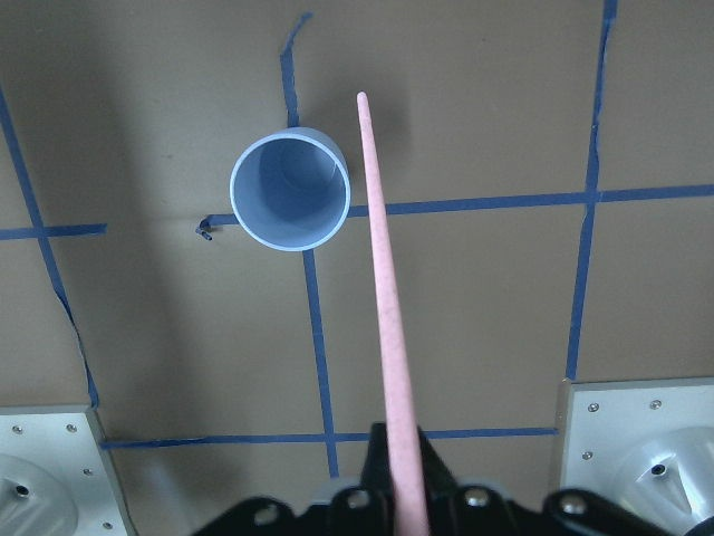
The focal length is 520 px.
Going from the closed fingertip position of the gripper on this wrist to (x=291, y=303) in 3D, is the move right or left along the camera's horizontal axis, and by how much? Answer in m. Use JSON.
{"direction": "left", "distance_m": 0.075}

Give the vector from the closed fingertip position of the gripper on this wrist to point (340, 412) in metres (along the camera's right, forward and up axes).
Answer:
(-0.031, 0.374, -0.091)

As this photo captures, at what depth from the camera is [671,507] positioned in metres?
0.486

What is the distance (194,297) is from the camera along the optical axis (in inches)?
19.22

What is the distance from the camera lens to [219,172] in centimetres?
44.2

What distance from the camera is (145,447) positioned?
56.2 centimetres

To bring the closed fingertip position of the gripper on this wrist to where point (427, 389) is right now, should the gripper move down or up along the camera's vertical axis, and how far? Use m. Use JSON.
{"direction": "down", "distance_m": 0.063}

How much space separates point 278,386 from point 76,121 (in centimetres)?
30.2

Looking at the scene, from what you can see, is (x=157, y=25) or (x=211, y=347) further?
(x=211, y=347)

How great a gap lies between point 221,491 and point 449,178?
16.78 inches

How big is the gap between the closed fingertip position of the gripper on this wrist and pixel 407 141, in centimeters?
31.2

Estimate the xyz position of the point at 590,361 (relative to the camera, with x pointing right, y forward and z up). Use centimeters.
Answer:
(22.4, 50.1, -9.0)

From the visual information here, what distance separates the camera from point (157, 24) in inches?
15.68

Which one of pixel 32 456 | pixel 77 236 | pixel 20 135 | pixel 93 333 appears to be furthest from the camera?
pixel 32 456

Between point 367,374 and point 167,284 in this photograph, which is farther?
point 367,374

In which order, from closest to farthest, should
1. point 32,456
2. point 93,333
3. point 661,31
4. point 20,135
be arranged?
1. point 661,31
2. point 20,135
3. point 93,333
4. point 32,456

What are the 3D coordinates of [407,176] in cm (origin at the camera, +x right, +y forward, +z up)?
(4.1, 43.7, 7.7)

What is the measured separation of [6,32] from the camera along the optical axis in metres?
0.404

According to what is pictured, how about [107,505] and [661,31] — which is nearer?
[661,31]

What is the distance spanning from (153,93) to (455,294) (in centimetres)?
30.9

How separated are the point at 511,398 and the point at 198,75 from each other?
41.3 centimetres

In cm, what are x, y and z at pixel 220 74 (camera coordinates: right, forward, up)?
(-11.0, 41.1, 15.3)

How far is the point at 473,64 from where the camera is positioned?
0.401 meters

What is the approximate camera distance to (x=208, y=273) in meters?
0.478

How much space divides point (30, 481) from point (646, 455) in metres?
0.646

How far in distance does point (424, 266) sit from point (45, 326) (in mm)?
373

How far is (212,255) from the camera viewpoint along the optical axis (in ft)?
1.545
